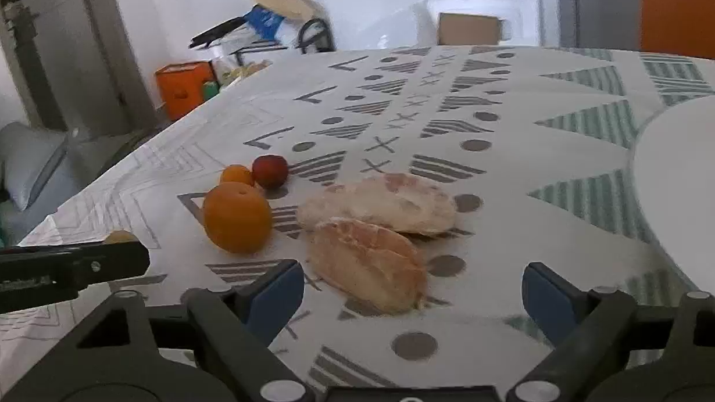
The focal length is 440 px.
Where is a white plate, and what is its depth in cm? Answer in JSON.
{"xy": [700, 155], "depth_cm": 20.5}
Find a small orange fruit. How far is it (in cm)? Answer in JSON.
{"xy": [235, 210], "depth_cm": 22.1}
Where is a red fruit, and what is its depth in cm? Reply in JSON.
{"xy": [271, 168], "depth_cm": 27.7}
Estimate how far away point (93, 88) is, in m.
2.33
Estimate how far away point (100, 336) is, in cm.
6.6
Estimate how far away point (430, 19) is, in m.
1.66
